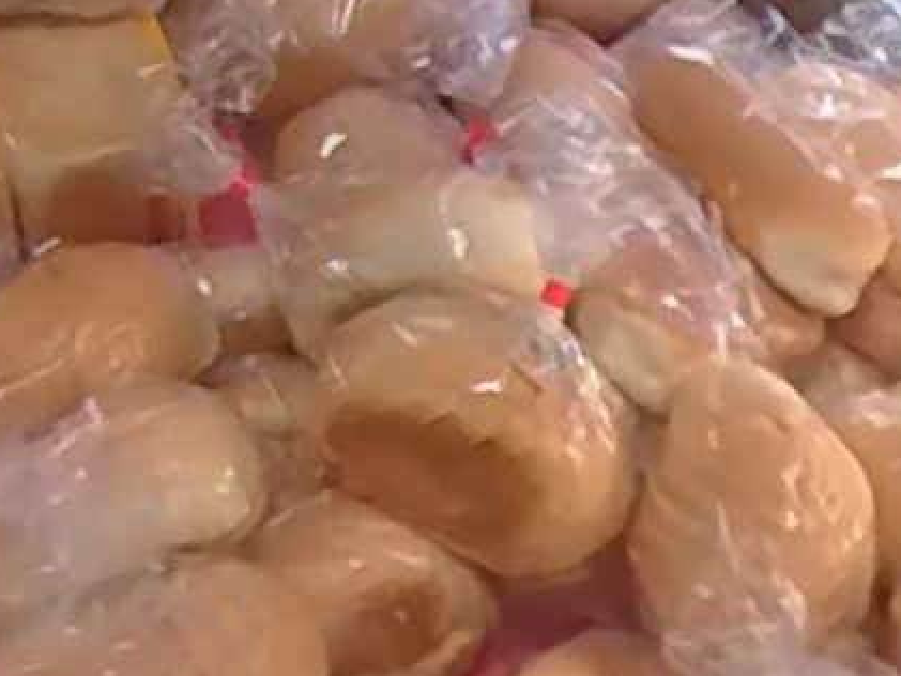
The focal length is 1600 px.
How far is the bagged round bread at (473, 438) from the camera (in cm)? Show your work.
Endpoints: (316, 436), (634, 436)
Real size ≈ 12.0 cm
Apparent size = 634 − 316 = 318 px
Distance from the camera = focal length × real size / apparent size = 1600 × 12.0 / 318 = 60.4 cm
